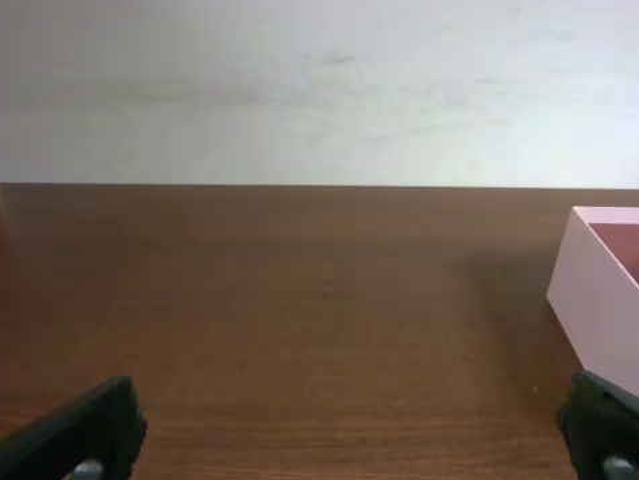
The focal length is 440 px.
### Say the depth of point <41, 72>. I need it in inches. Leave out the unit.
23.2

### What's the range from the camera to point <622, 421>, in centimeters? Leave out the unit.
7.1

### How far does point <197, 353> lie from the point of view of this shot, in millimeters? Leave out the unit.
348

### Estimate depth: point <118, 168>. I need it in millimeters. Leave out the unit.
646

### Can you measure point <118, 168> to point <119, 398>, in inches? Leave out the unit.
24.5

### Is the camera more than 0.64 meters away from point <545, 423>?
No

